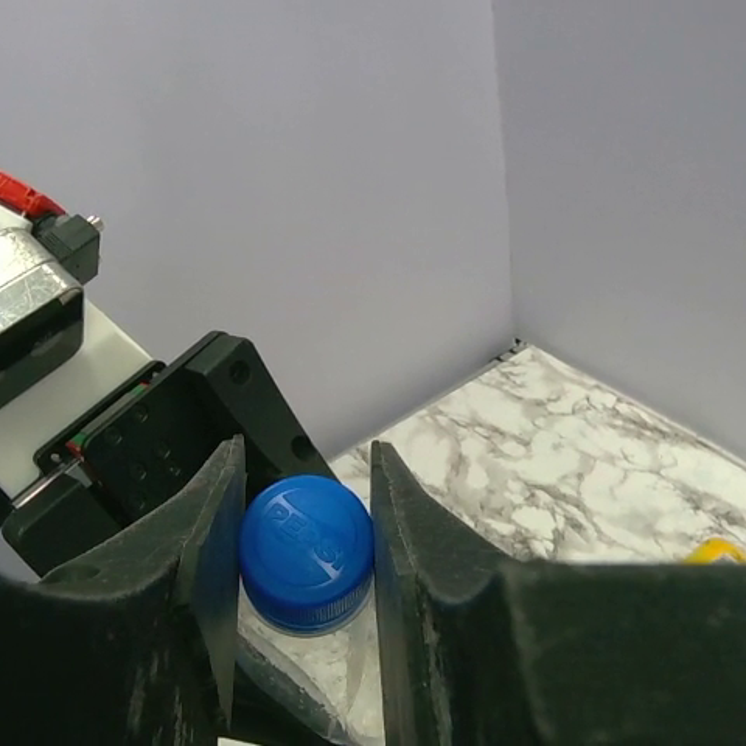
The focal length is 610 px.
What left-right shift would put the TCP in line with the blue Pepsi cap seen at [306, 547]? (in centimeters)

0.1 left

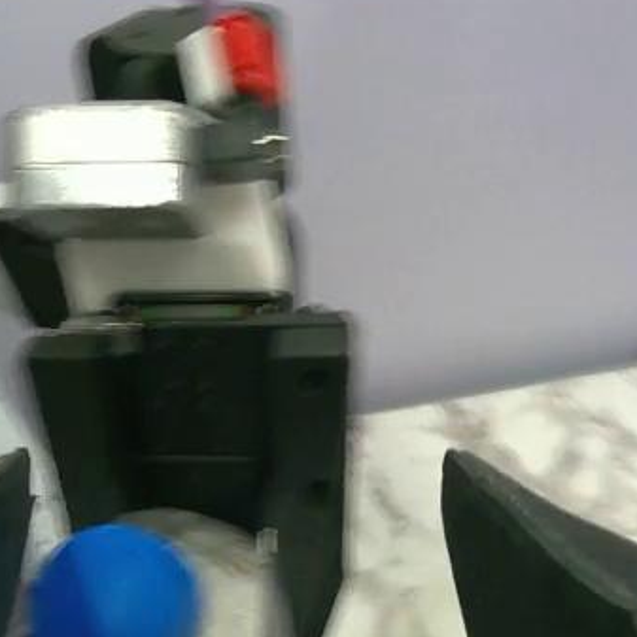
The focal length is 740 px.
What left-right shift would put the TCP in line with the blue cap seen at [114, 603]? (in centimeters)

2.3 left

